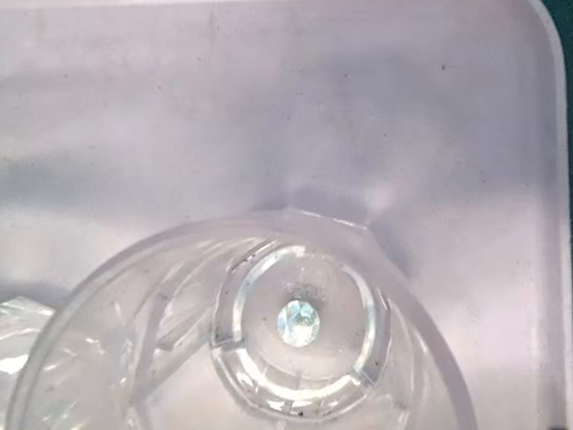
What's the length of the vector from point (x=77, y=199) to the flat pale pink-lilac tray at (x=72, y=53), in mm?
45 mm.
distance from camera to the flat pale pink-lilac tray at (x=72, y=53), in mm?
200 mm.
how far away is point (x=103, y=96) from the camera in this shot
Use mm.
200 mm.
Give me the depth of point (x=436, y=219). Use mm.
189 mm.
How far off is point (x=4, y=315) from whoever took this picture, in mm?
210 mm.
